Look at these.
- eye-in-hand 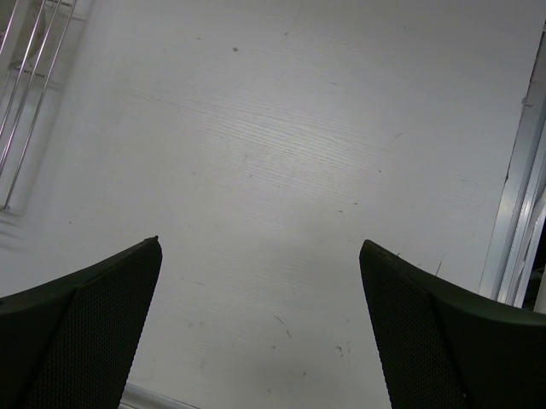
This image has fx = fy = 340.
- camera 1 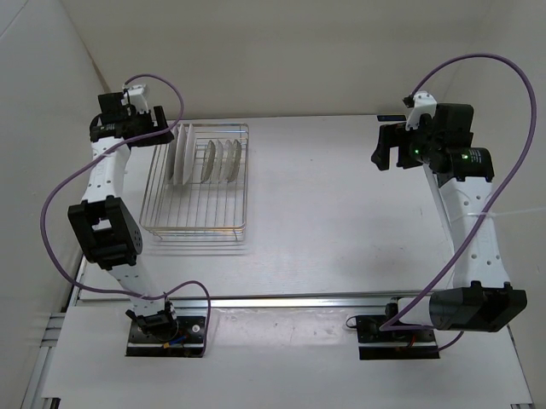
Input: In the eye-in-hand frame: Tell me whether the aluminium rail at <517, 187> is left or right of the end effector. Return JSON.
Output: {"value": "right"}
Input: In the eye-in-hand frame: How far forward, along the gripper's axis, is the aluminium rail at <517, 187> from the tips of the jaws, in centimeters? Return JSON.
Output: {"value_cm": 20.7}
